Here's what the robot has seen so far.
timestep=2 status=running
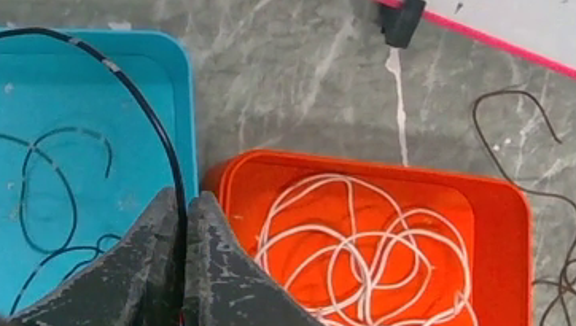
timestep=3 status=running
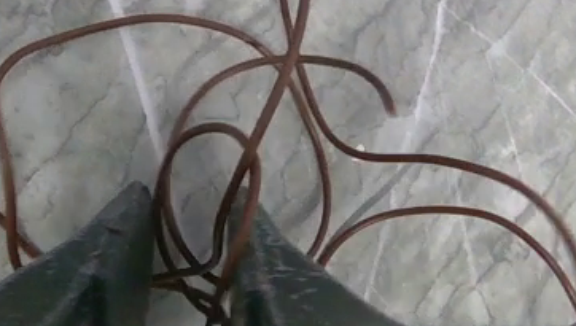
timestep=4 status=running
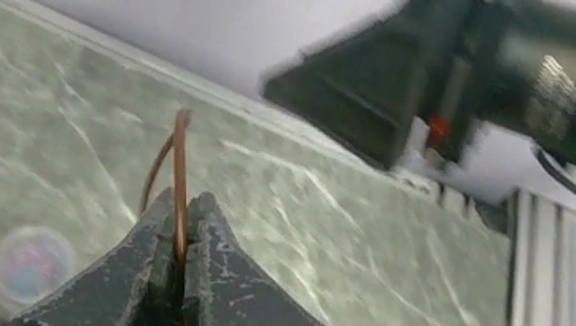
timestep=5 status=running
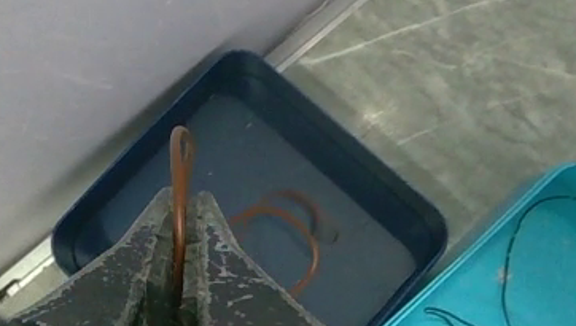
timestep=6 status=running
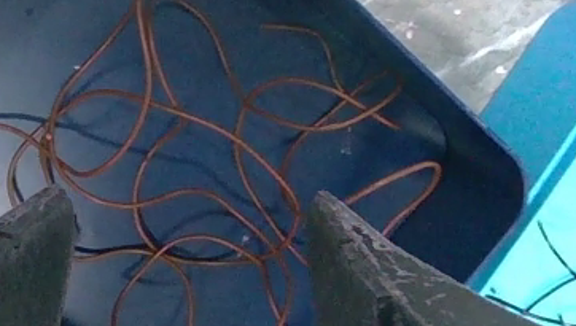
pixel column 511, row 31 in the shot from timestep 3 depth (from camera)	19.3 centimetres
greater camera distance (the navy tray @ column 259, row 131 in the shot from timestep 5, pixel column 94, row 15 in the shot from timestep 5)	the navy tray @ column 259, row 131 in the shot from timestep 5
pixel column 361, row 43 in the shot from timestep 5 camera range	50.6 centimetres
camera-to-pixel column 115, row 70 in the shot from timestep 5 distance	36.0 centimetres
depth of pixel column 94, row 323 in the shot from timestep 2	7.5 centimetres
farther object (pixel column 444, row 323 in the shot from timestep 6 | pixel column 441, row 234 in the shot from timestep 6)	pixel column 441, row 234 in the shot from timestep 6
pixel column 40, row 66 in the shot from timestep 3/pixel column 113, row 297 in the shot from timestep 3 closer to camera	pixel column 113, row 297 in the shot from timestep 3
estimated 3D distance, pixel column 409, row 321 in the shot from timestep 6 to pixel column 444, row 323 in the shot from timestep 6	0.4 centimetres
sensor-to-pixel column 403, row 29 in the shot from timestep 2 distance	41.9 centimetres
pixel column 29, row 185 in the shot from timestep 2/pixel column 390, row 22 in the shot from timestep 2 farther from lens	pixel column 390, row 22 in the shot from timestep 2
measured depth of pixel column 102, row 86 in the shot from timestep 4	66.5 centimetres
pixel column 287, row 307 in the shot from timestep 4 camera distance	8.5 centimetres
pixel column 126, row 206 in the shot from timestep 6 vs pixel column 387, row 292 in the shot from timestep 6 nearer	pixel column 387, row 292 in the shot from timestep 6
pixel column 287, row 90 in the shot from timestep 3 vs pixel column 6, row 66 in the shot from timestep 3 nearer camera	pixel column 6, row 66 in the shot from timestep 3
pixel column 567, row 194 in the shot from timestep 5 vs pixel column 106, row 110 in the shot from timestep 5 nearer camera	pixel column 106, row 110 in the shot from timestep 5
